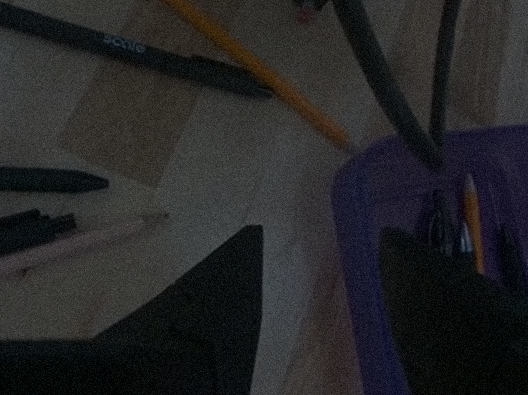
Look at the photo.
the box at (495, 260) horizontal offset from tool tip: right 11.3 centimeters
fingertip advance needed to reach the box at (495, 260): 13.6 centimeters
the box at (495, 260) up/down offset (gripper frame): down 9.0 centimeters
